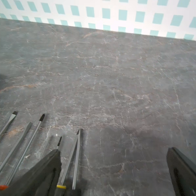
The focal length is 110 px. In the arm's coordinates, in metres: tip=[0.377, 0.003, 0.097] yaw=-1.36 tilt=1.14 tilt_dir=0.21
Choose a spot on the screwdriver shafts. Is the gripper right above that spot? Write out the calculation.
Screwdriver shafts: pixel (27, 148)
Spot straight below the gripper: (116, 171)
Gap right in the image: about -0.138 m
Gap up in the image: about 0.026 m
Image right, in the arm's axes = (cos(yaw), sin(yaw)) = (cos(-1.36), sin(-1.36)) = (0.209, -0.978)
Image up, in the arm's axes = (-sin(yaw), cos(yaw)) = (0.978, 0.209)
Move = gap right * image right + gap up * image up = -0.138 * (0.209, -0.978) + 0.026 * (0.978, 0.209) = (-0.003, 0.140) m
Goal = tip + move = (0.377, 0.003) + (-0.003, 0.140) = (0.374, 0.143) m
Length of the move = sqrt((-0.003)^2 + 0.140^2) = 0.140 m
Lined up (within 0.02 m)? 0.140 >= 0.02, so no
